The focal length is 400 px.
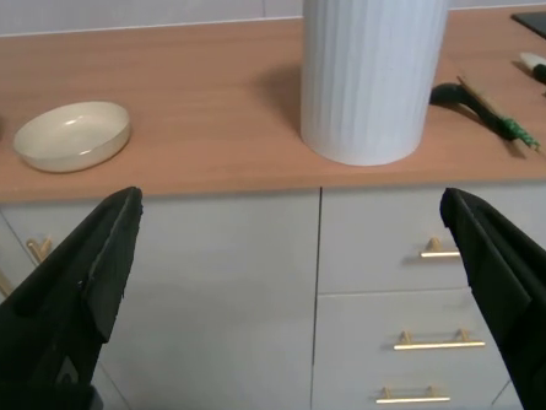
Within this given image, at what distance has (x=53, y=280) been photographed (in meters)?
0.082

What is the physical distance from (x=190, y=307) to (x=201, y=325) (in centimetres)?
5.3

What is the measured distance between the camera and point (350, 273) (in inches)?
21.70

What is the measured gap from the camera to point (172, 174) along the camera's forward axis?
0.438 m

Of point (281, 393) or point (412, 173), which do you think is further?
point (281, 393)

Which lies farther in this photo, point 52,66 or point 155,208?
point 52,66

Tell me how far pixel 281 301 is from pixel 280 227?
15.4 cm

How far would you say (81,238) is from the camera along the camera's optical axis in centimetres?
9.3

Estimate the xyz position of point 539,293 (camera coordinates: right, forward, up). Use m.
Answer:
(0.053, 0.080, -0.018)

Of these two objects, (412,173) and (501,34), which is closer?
(412,173)

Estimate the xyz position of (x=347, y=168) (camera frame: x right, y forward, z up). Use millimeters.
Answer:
(80, 432, 39)

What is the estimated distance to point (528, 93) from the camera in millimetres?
541

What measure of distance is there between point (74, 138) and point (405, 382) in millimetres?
721

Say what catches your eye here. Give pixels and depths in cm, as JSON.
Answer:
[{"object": "green patterned handle", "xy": [515, 129], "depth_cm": 44.3}, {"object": "shallow cream dish", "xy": [74, 134], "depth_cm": 49.4}]

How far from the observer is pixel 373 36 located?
35.1 centimetres

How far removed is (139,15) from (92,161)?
516 millimetres

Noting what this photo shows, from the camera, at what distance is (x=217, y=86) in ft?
1.906

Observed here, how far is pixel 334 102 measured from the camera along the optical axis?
0.403 m
